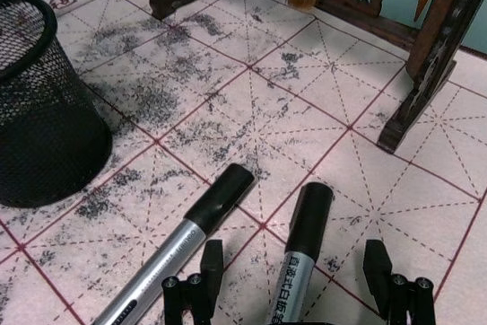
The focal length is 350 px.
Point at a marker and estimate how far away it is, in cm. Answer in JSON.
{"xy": [314, 199], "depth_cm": 20.7}
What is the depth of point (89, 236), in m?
0.209
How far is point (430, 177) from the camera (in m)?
0.239
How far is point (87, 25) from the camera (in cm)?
33.8
